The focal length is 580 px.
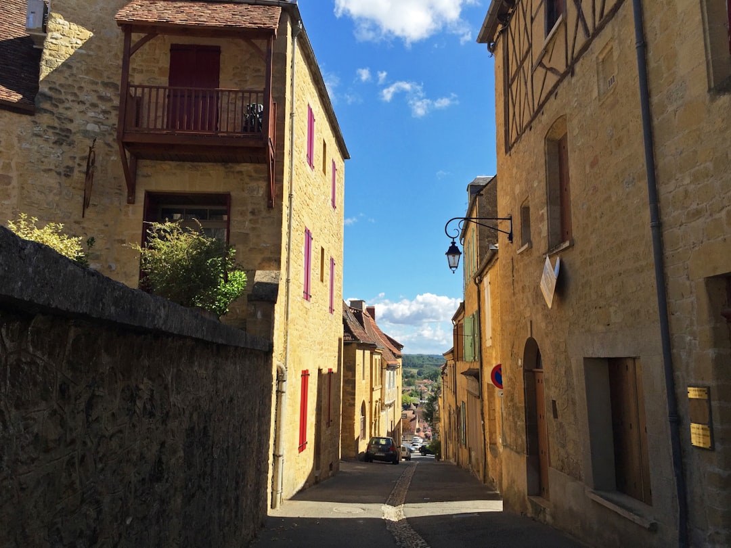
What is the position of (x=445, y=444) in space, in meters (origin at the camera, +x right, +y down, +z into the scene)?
(4.80, 10.27, 34.84)

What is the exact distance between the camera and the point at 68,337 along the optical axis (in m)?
2.36

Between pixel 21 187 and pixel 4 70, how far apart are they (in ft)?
7.71

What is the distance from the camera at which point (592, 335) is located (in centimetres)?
659

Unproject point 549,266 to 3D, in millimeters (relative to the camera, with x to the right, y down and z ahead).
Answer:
(2502, -106, 7863)

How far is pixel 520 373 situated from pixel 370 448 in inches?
587

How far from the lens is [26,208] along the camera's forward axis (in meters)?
9.49

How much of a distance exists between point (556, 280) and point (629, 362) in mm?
1661

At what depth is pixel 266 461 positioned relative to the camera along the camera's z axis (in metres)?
8.02

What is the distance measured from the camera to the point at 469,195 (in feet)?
70.4

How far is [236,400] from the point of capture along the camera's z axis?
5898mm

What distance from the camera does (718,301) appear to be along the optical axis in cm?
444

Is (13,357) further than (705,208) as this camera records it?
No

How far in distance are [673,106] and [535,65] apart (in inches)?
162

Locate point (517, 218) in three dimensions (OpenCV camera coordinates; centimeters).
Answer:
(259, -95, 986)

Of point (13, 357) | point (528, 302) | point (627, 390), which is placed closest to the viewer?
point (13, 357)

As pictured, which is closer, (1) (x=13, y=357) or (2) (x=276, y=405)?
(1) (x=13, y=357)

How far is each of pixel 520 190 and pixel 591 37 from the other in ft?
10.7

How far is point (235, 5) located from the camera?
9930mm

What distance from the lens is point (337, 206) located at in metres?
16.2

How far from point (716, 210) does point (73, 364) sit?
444cm

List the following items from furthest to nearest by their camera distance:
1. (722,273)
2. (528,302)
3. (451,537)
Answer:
(528,302) → (451,537) → (722,273)
